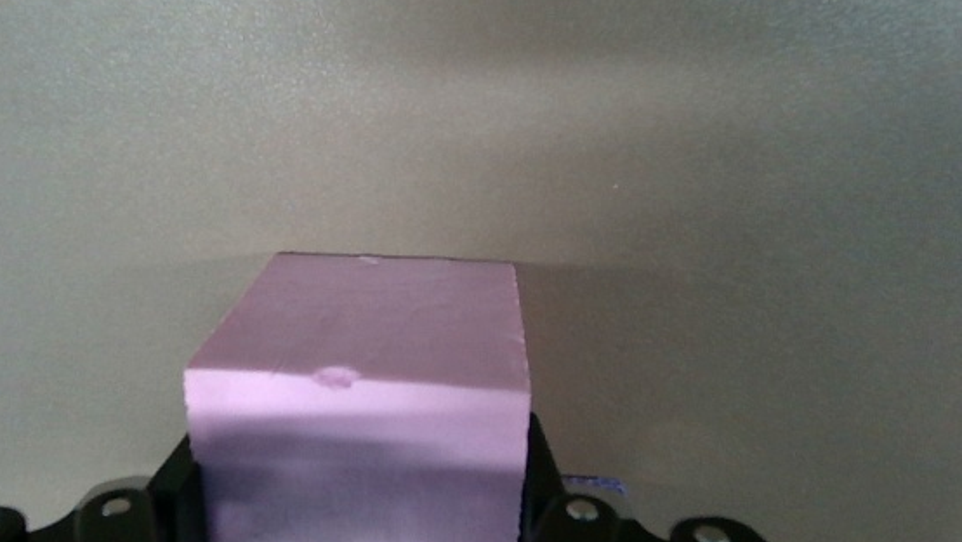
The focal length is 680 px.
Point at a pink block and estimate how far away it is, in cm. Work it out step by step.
Position in the image: (358, 395)
Opposite edges: (191, 435), (525, 435)
Size in pixels = 525 - 191 = 334 px
Real size ~ 6.3 cm
Distance from the camera = focal length * real size / size in pixels = 680 * 6.3 / 334 = 12.8 cm
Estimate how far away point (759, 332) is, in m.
0.17
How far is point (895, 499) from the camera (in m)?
0.18
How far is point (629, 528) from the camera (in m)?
0.11
